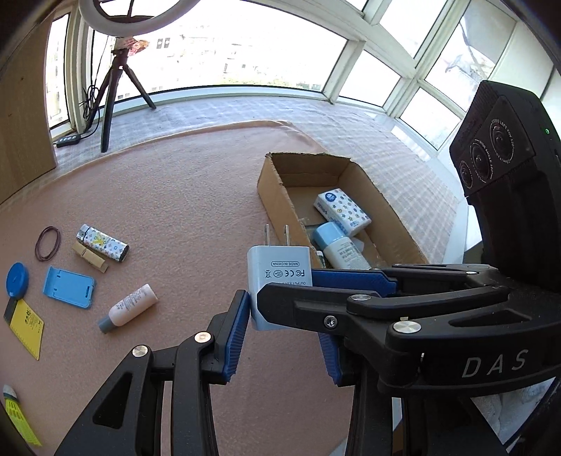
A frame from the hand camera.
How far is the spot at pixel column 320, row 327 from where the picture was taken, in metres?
0.074
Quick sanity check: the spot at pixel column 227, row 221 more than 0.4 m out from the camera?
no
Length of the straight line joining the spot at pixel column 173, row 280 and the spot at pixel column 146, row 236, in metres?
0.067
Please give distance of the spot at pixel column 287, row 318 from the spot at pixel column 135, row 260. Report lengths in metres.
0.201
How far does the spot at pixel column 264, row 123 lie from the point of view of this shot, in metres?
0.449
